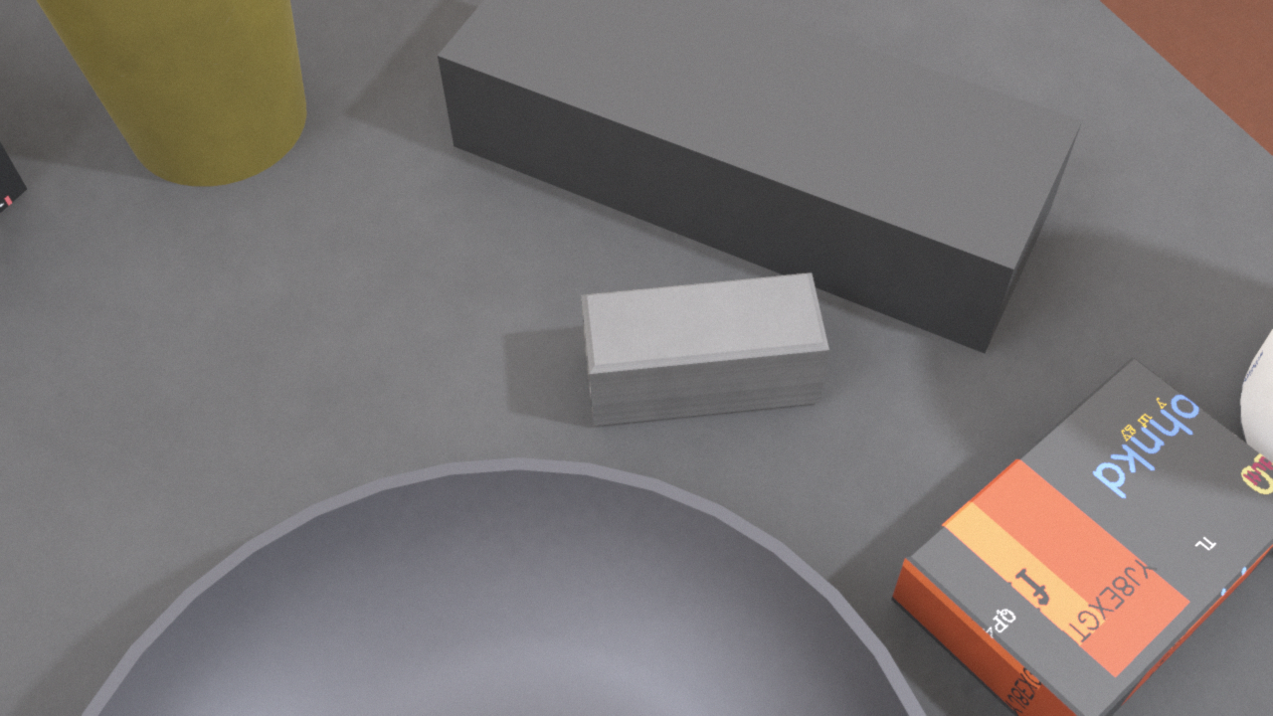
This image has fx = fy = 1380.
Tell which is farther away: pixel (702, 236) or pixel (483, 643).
pixel (702, 236)
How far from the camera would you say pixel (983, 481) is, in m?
0.332
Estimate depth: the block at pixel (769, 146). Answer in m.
0.347
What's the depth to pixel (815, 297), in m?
0.332
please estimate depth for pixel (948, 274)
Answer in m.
0.337
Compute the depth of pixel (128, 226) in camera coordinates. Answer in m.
0.381
